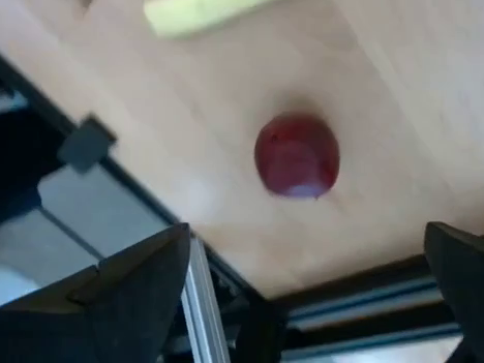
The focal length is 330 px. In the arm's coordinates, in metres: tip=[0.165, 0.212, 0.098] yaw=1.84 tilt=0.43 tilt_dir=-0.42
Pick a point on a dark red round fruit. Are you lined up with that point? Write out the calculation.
Dark red round fruit: pixel (297, 150)
Where the gripper would land: (342, 107)
Offset right in the image ≈ -0.016 m
Offset up in the image ≈ -0.009 m
Image right, in the arm's axes = (cos(yaw), sin(yaw)) = (cos(1.84), sin(1.84)) = (-0.266, 0.964)
Image up, in the arm's axes = (-sin(yaw), cos(yaw)) = (-0.964, -0.266)
Move = offset right × image right + offset up × image up = -0.016 × (-0.266, 0.964) + (-0.009) × (-0.964, -0.266) = (0.013, -0.013) m
New position = tip + move = (0.165, 0.212) + (0.013, -0.013) = (0.178, 0.199) m
Distance to move = √(0.013² + (-0.013)²) = 0.018 m
Lined up (within 0.02 m)? 0.018 < 0.02, so yes
